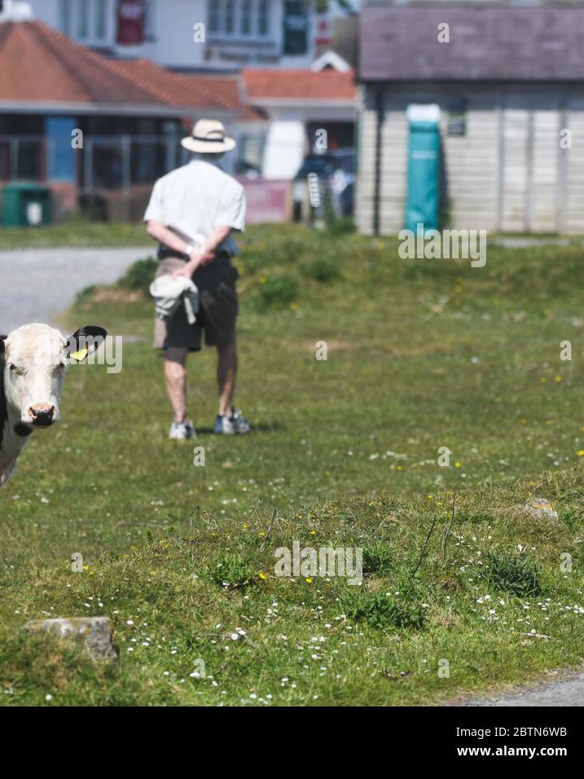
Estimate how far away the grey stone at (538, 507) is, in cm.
1135.2
